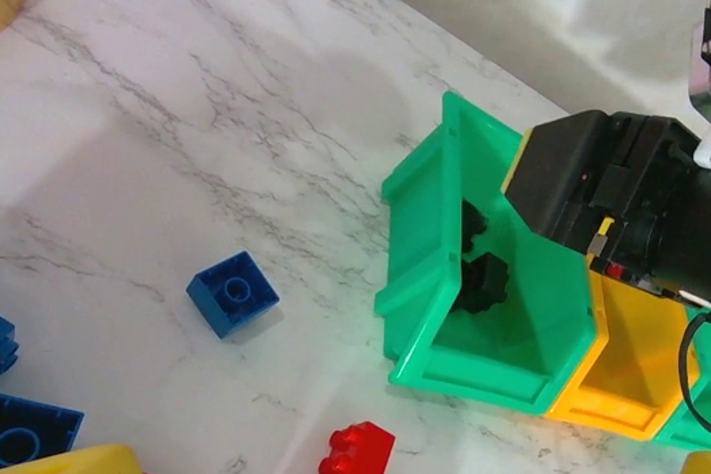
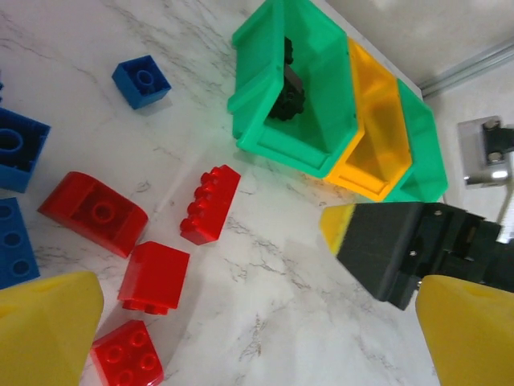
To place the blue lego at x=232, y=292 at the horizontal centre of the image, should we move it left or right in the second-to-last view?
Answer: right
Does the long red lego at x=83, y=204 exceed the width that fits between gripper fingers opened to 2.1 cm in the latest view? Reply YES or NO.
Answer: YES
